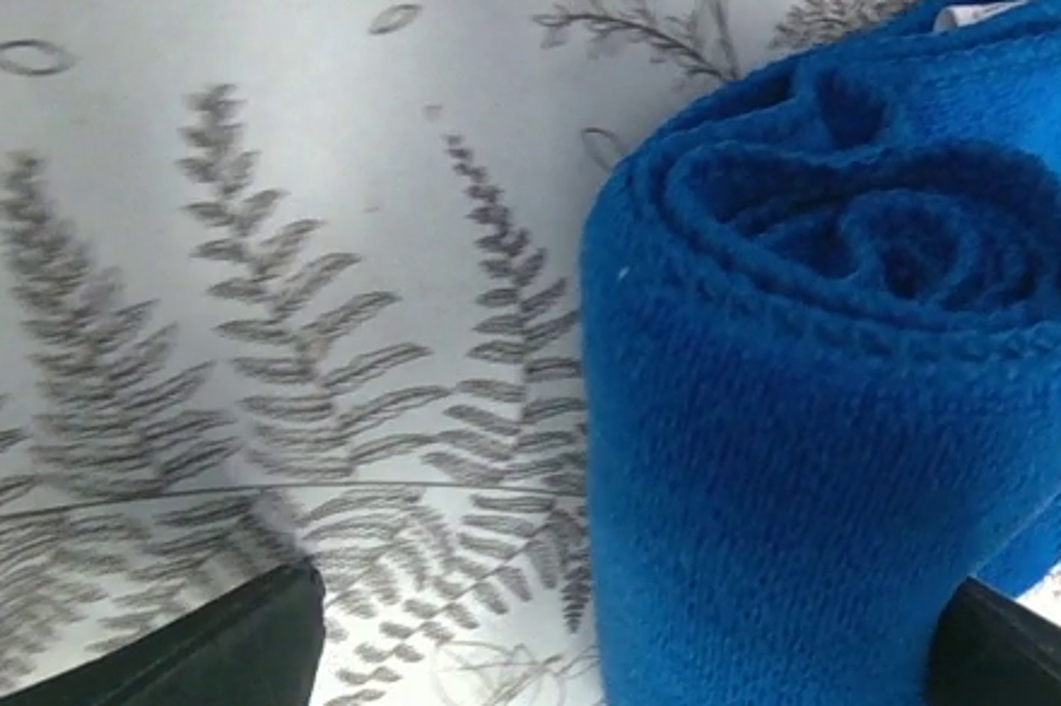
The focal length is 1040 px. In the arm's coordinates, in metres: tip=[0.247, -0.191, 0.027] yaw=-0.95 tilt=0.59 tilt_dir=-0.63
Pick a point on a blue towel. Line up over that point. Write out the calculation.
Blue towel: pixel (859, 336)
Spot straight below the gripper: (615, 592)
Error right in the image ≈ 0.014 m
Error up in the image ≈ 0.051 m
Image right, in the arm's axes = (cos(yaw), sin(yaw)) = (cos(-0.95), sin(-0.95)) = (0.582, -0.813)
Image up, in the arm's axes = (-sin(yaw), cos(yaw)) = (0.813, 0.582)
Move = error right × image right + error up × image up = 0.014 × (0.582, -0.813) + 0.051 × (0.813, 0.582) = (0.050, 0.018) m
New position = tip + move = (0.247, -0.191) + (0.050, 0.018) = (0.297, -0.173) m
Length of the move = √(0.050² + 0.018²) = 0.053 m
Lined up already (within 0.02 m)? 0.053 ≥ 0.02, so no
